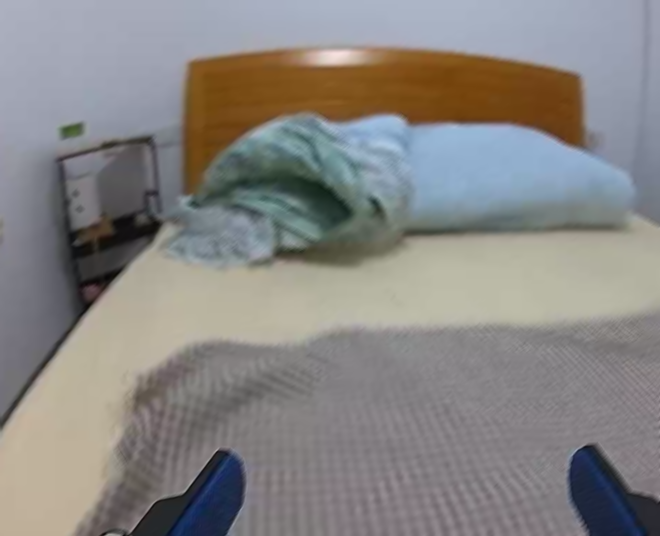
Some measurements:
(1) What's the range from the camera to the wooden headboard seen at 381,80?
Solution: Looks like 1.608 meters.
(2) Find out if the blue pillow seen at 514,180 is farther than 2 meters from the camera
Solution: no
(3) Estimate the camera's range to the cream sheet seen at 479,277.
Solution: Depth: 0.848 meters.
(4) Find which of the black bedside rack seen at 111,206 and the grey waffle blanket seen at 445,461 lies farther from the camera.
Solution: It would be the black bedside rack.
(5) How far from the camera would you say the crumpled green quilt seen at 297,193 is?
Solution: I'd estimate 0.928 meters.
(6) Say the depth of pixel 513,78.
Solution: It's 1.640 meters away.
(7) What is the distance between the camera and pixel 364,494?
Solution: Approximately 0.344 meters.
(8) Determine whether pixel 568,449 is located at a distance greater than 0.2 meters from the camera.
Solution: yes
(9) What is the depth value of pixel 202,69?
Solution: Estimated at 1.545 meters.
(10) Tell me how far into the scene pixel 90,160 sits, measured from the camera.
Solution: Roughly 1.435 meters.
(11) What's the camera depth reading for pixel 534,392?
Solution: 0.471 meters.
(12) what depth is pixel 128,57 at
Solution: I'd estimate 1.497 meters.
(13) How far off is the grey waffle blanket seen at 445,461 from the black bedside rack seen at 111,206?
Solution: Around 1.571 meters, point to point.
